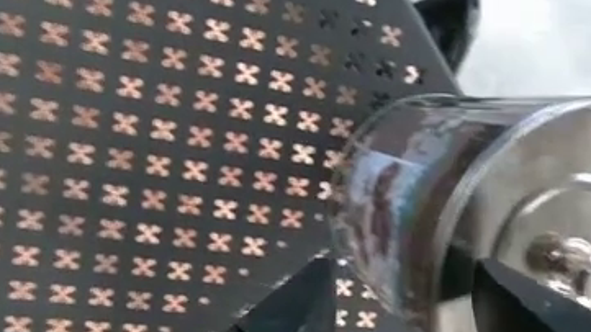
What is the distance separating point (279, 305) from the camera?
0.082 metres

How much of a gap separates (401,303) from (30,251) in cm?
11.6

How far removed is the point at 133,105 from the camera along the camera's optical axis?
169 mm

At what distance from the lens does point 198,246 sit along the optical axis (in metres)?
0.178

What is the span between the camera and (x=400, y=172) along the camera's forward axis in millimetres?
128

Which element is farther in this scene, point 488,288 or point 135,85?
point 135,85

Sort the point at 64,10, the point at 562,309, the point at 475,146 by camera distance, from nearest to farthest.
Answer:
the point at 562,309 < the point at 475,146 < the point at 64,10

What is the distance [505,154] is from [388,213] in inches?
1.29

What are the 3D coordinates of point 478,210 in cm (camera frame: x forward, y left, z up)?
(10.6, -3.8, -0.9)

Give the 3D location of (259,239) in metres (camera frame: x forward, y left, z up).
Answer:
(0.181, 0.012, -0.025)

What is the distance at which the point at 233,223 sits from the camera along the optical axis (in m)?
0.179

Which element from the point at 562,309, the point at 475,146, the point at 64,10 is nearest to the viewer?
the point at 562,309

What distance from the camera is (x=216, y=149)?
0.175 m

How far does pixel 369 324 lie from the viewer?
193 mm

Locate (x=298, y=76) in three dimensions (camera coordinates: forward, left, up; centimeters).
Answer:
(17.6, -0.2, 2.9)

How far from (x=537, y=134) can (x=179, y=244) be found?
0.385 ft

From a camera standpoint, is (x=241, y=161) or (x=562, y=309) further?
(x=241, y=161)

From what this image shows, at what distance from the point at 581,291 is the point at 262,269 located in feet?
0.351

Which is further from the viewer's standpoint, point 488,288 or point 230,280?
point 230,280

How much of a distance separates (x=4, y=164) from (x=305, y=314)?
4.95 inches

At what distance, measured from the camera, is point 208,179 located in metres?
0.176

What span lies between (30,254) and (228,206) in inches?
2.37

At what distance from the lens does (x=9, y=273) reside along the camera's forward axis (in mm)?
169
